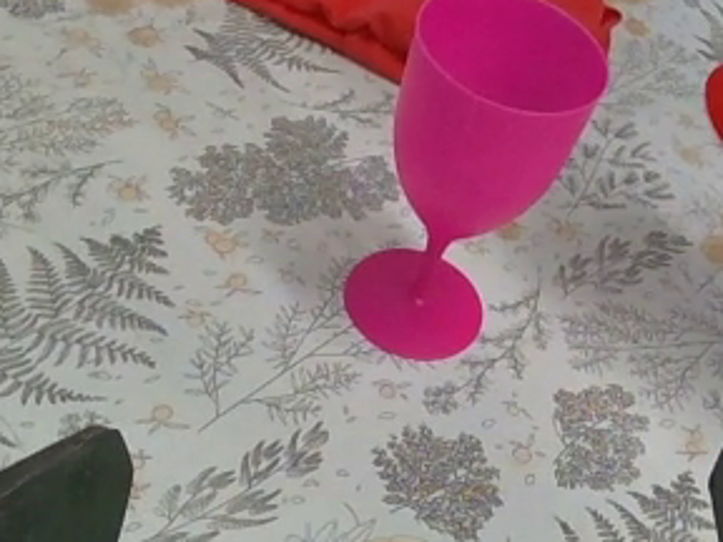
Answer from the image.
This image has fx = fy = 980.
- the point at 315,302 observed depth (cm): 51
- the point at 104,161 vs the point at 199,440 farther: point at 104,161
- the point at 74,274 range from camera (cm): 49
